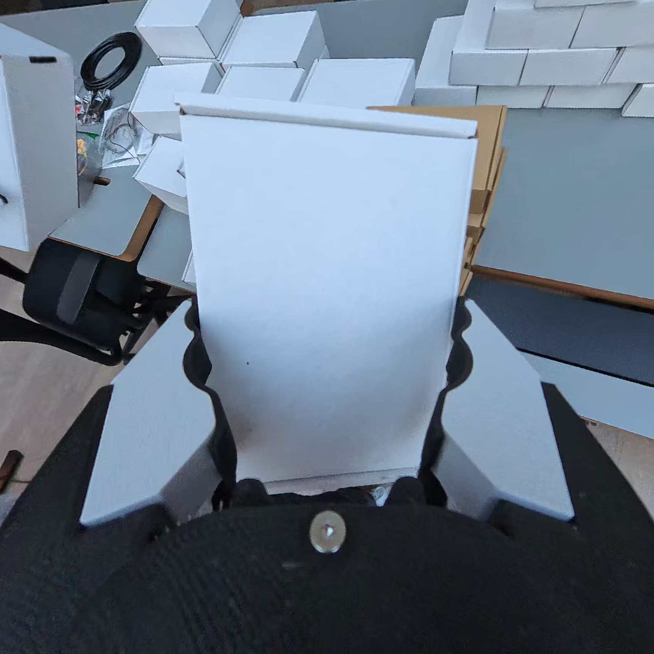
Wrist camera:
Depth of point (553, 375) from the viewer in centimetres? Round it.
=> Point (553, 375) sits about 42 cm away.
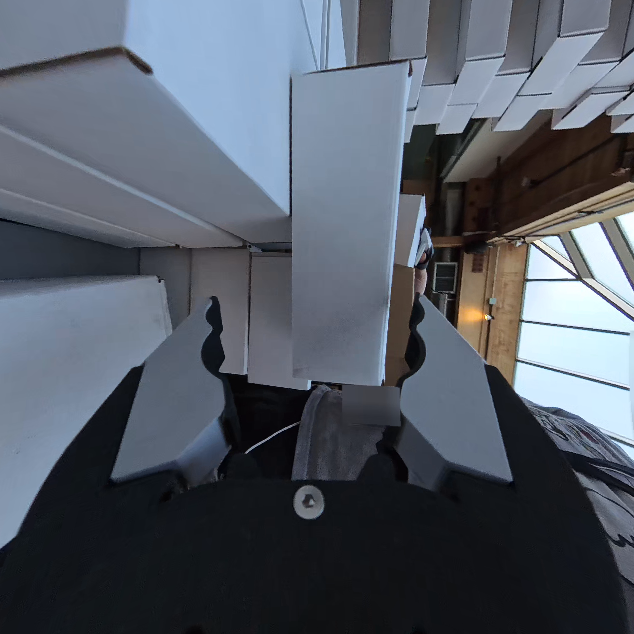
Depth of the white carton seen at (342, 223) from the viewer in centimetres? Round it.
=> The white carton seen at (342, 223) sits about 13 cm away.
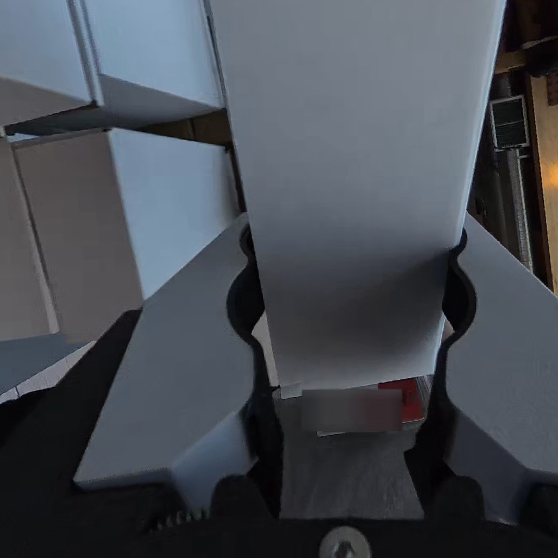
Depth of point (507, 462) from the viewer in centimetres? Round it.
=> Point (507, 462) sits about 6 cm away.
